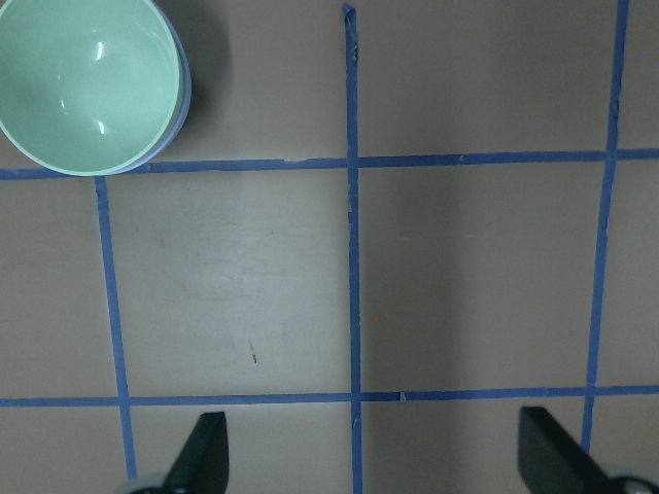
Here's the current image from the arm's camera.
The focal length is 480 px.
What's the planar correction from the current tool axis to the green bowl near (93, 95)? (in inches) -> Left by 8.9 inches; up by 6.4 inches.
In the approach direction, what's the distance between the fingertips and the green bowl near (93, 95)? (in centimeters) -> 28.2 centimeters.
